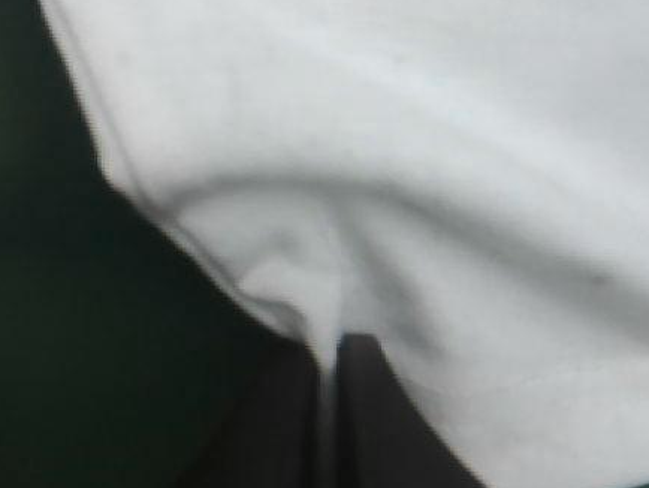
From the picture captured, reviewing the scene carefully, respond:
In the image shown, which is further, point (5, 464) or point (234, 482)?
point (5, 464)

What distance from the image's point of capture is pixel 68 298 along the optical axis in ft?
0.391

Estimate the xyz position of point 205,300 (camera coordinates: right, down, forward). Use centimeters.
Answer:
(-1.9, 0.9, 12.2)

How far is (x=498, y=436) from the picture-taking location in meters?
0.137

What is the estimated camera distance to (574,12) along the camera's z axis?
0.115 m

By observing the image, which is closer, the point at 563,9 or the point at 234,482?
the point at 234,482

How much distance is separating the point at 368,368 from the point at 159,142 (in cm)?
4.4

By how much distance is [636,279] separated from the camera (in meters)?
0.127

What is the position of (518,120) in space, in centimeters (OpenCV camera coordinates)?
(3.1, -2.0, 11.9)

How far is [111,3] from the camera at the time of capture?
10.2 cm

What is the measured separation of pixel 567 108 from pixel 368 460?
0.225 ft

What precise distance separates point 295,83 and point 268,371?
4.2cm

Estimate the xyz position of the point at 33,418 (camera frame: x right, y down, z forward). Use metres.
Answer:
(-0.048, 0.029, 0.126)

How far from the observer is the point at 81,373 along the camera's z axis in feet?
0.408

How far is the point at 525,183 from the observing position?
0.391 feet

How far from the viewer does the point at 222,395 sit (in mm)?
129

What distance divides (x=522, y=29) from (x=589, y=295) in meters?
0.047

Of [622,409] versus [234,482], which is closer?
[234,482]

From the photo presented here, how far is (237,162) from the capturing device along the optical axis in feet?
0.360
